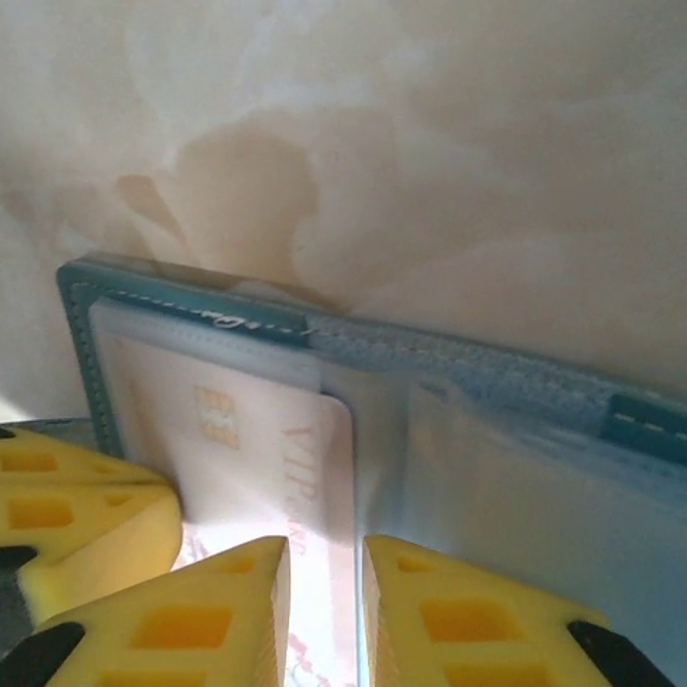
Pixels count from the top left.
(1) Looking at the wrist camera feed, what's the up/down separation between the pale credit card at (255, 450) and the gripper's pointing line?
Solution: up by 1.4cm
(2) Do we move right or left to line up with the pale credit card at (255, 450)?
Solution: left
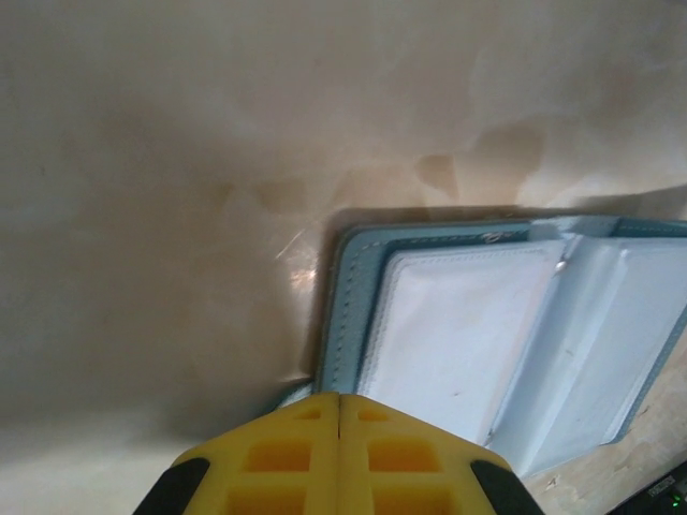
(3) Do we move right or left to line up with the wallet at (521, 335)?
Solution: right
